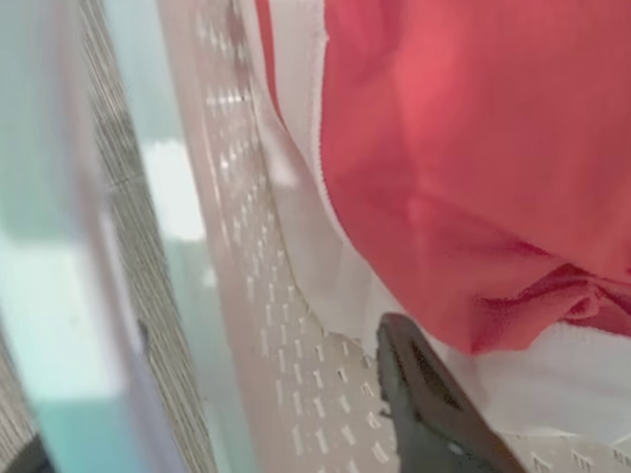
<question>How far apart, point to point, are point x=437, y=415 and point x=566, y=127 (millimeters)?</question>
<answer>96</answer>
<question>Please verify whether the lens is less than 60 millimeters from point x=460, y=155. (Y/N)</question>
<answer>N</answer>
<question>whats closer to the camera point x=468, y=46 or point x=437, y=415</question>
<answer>point x=437, y=415</answer>
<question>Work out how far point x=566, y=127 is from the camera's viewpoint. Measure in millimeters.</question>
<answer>145</answer>
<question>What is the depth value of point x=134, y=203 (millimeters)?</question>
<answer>218</answer>
